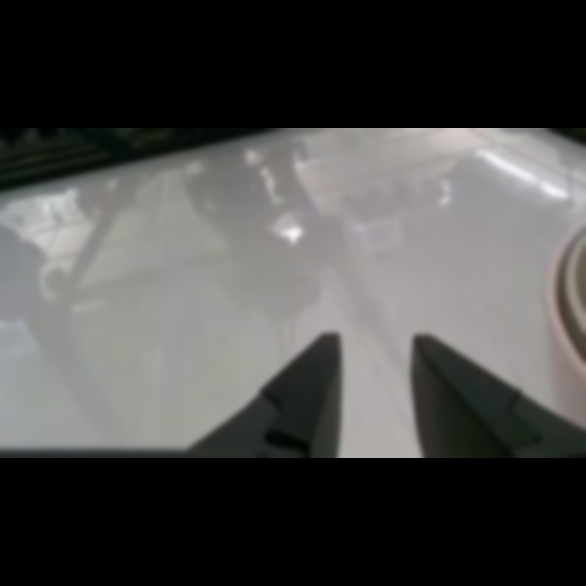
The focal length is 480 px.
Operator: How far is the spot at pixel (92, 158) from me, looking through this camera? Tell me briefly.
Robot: Looks like 0.693 metres.
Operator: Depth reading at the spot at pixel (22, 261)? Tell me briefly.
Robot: Roughly 0.489 metres.
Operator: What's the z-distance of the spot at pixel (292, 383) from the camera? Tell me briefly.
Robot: Somewhere near 0.079 metres.
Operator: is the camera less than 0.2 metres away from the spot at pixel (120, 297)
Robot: No.
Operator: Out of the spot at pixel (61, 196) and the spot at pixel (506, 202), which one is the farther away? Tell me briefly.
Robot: The spot at pixel (61, 196) lies farther out.
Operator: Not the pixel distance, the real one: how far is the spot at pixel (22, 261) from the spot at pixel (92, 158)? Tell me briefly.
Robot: About 0.262 metres, straight-line.
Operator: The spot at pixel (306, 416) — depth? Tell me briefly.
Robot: Around 0.068 metres.
